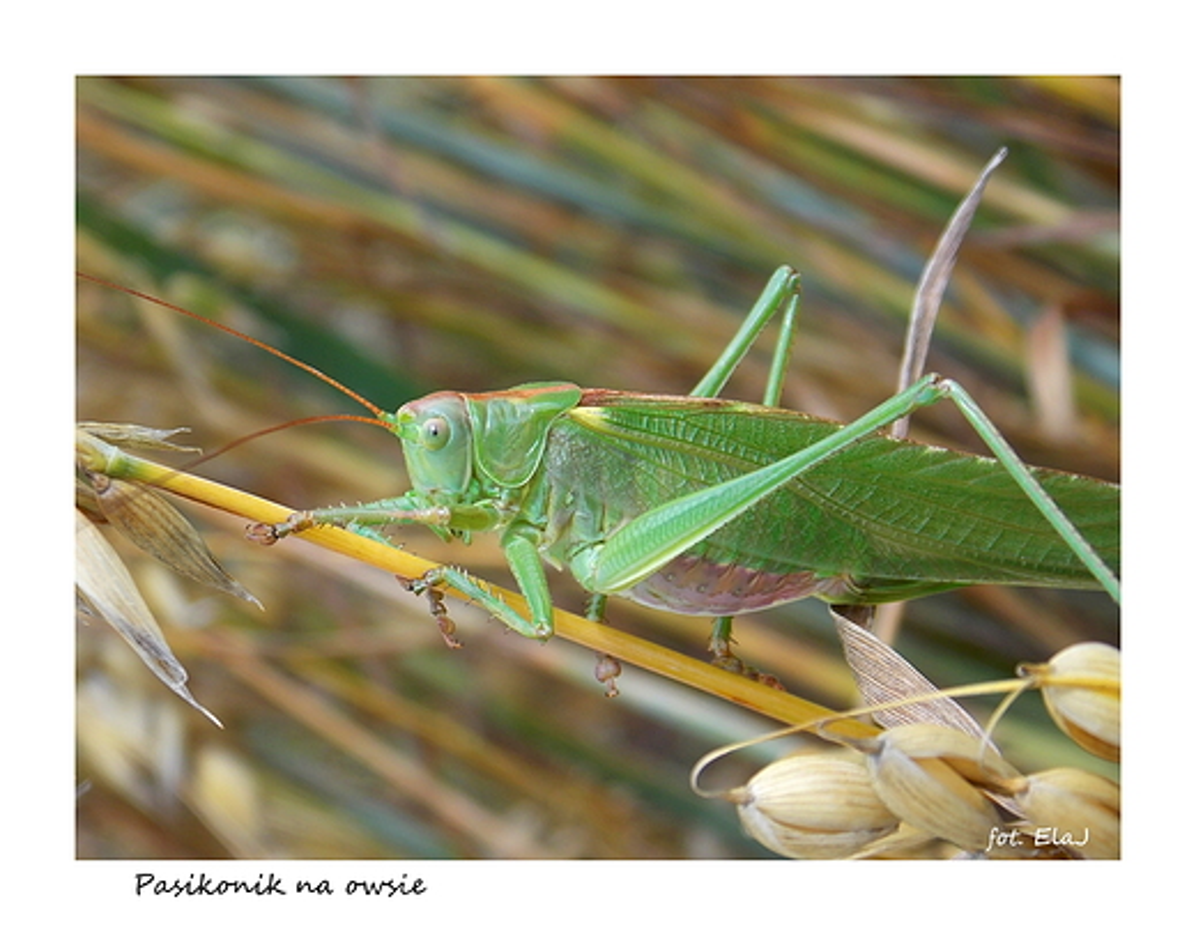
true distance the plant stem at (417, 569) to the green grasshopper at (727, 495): 0.017m
